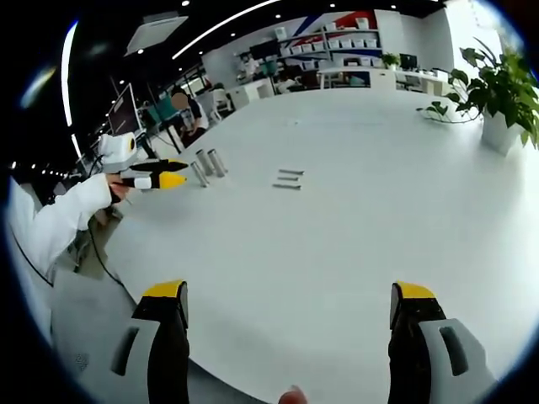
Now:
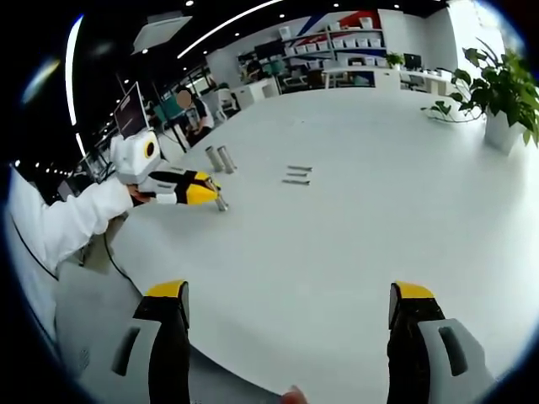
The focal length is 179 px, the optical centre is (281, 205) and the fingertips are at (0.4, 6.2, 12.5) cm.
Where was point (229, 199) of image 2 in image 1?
[221, 202]
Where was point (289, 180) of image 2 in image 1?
[280, 184]
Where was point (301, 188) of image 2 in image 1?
[293, 193]
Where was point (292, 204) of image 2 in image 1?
[284, 209]
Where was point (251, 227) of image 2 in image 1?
[242, 232]
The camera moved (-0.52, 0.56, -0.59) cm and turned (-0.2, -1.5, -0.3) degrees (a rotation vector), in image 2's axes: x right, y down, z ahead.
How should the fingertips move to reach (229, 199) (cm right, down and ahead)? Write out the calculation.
Same point in image 1: (221, 202)
Lens distortion: small
With the camera's turn undone = (221, 202) rotated by (0.2, 1.5, 0.3) degrees = (226, 201)
Shift in x = 226 - 229 = -3 px, too small to triangulate
Depth ~ 32.5 cm
Right of the camera ~ -9.7 cm
Down from the camera ~ -1.3 cm
From the fingertips = (right, down, depth) - fingertips = (-9.7, -1.3, 32.5) - (0.4, 6.2, 12.5) = (-10.1, -7.5, 20.0) cm
Would closing now pinch that exact spot? no
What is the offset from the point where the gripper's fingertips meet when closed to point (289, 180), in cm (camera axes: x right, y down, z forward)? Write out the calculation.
Same point in image 1: (280, 184)
Lens distortion: small
With the camera's turn undone = (280, 184) rotated by (0.2, 1.5, 0.3) degrees = (285, 183)
Shift in x = 285 - 289 = -4 px, too small to triangulate
Depth ~ 31.3 cm
Right of the camera = (x - centre x) * depth / focal length = (289 - 281) * 31.3 / 179 = 1.4 cm
Down from the camera = (y - centre y) * depth / focal length = (180 - 205) * 31.3 / 179 = -4.4 cm
From the fingertips = (right, down, depth) - fingertips = (1.4, -4.4, 31.3) - (0.4, 6.2, 12.5) = (1.0, -10.6, 18.8) cm
Would closing now pinch that exact spot? no
